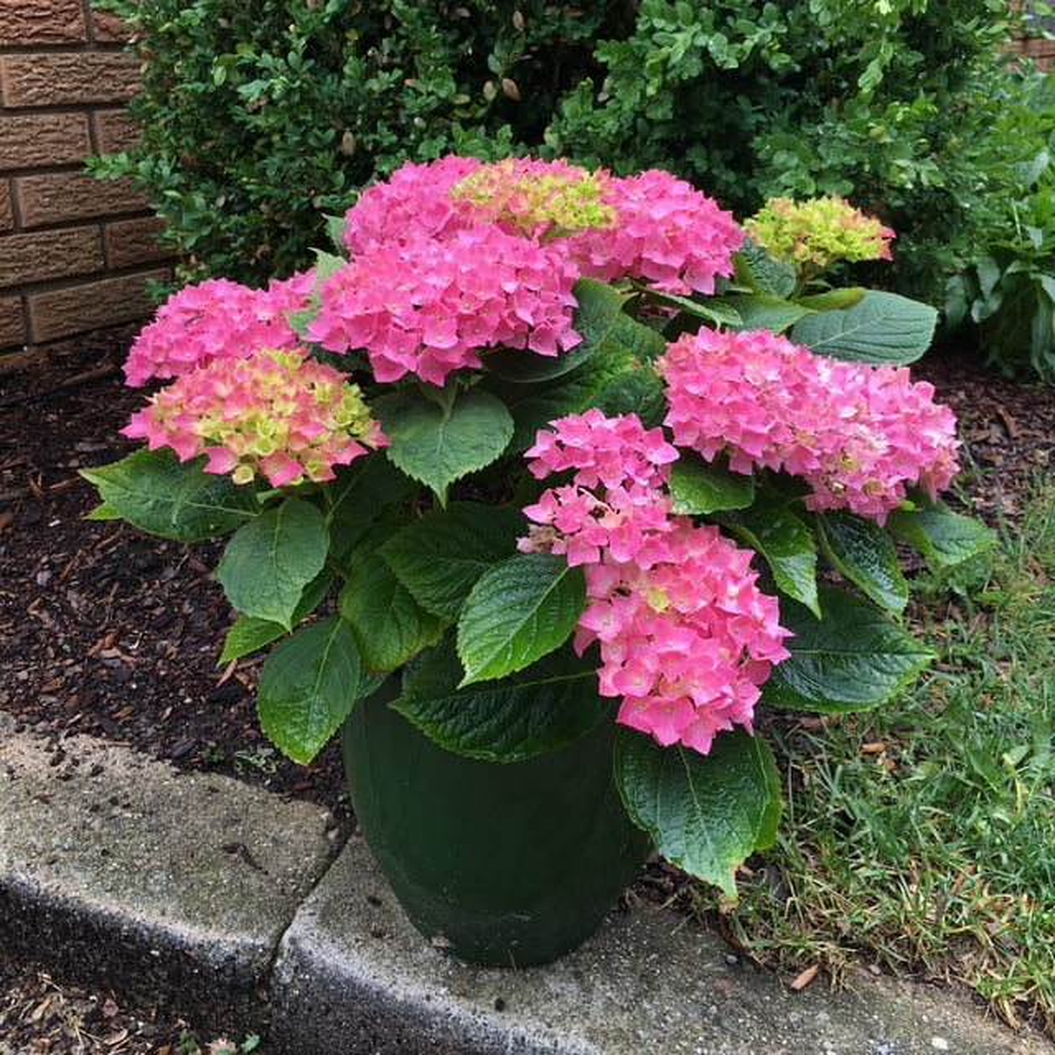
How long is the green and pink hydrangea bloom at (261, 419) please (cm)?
Somewhere around 16.4 centimetres.
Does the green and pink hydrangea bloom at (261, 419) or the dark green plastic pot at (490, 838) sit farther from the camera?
That's the dark green plastic pot.
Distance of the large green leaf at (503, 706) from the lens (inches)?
Maybe 46.8 inches.
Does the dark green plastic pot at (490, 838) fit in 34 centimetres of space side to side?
yes
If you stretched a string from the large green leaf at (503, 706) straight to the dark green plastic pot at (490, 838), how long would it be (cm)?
Approximately 14.4 centimetres.
